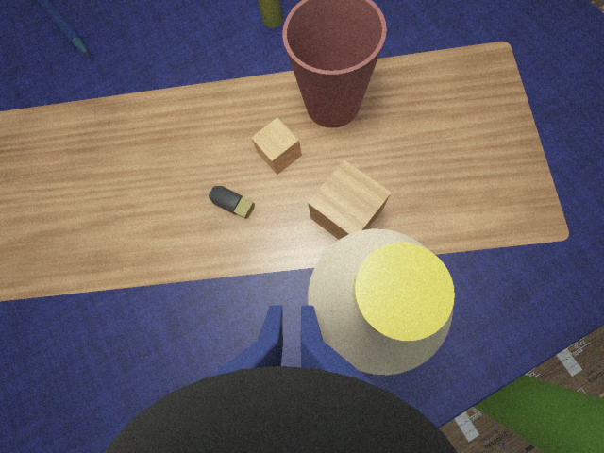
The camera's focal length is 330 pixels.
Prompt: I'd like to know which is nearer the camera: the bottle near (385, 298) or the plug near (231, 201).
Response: It's the bottle.

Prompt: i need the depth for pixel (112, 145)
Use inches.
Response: That's 13.2 inches.

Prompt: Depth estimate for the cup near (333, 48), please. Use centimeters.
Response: It's 29.5 centimeters away.

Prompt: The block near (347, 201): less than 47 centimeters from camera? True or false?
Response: True

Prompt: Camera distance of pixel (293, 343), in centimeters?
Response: Roughly 27.5 centimeters from the viewpoint.

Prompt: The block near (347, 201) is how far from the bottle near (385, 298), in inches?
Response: 6.1 inches

